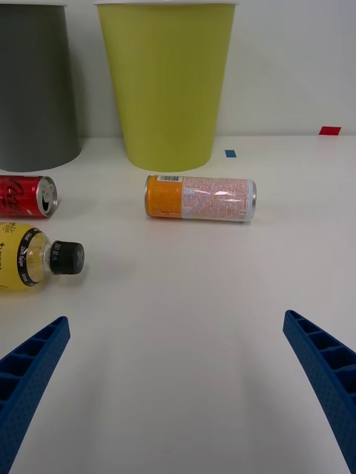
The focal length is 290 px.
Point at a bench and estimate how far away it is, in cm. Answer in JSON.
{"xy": [223, 311], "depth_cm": 26.4}
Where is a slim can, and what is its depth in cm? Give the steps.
Location: (201, 198)
Edge pixels: (144, 195), (255, 201)
Apparent span = sqrt((255 - 144)**2 + (201 - 195)**2) = 111 px
Physical span ~ 13.1 cm
Depth = focal length * physical span / apparent span = 290 * 13.1 / 111 = 34.2 cm
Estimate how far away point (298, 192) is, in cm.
43.6
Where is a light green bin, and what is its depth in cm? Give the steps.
Location: (167, 82)
Edge pixels: (166, 5), (167, 172)
Apparent span = sqrt((167 - 166)**2 + (172 - 5)**2) = 167 px
Physical span ~ 22.5 cm
Depth = focal length * physical span / apparent span = 290 * 22.5 / 167 = 39.1 cm
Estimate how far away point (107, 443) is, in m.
0.183
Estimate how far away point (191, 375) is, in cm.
21.7
